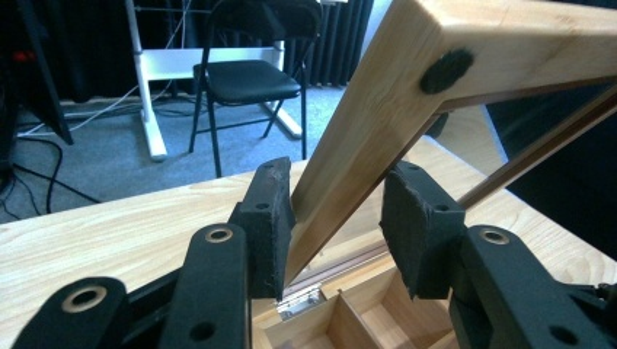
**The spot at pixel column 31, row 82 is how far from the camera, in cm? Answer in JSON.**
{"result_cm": 119.7}

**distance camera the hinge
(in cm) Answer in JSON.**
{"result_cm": 24.2}

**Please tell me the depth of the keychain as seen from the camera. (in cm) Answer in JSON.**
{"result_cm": null}

